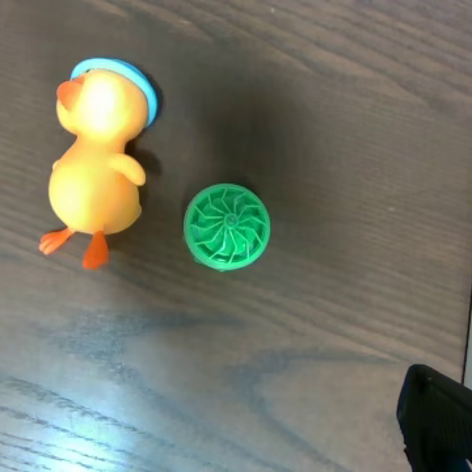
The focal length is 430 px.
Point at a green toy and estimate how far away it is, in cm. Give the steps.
Position in the image: (227, 216)
Edges: (226, 184), (226, 270)
Size in pixels = 270 - 184 = 86 px
Physical size ≈ 5.2 cm
Distance = focal length · physical size / size in pixels = 430 · 5.2 / 86 = 26.0 cm
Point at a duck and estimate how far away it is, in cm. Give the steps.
Position in the image: (106, 100)
Edges: (88, 267), (111, 59)
Size in pixels = √((111 - 88)² + (267 - 59)²) = 209 px
Physical size ≈ 11.9 cm
Distance = focal length · physical size / size in pixels = 430 · 11.9 / 209 = 24.5 cm
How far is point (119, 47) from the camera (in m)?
0.293
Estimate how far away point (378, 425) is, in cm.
26.6
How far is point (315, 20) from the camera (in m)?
0.309
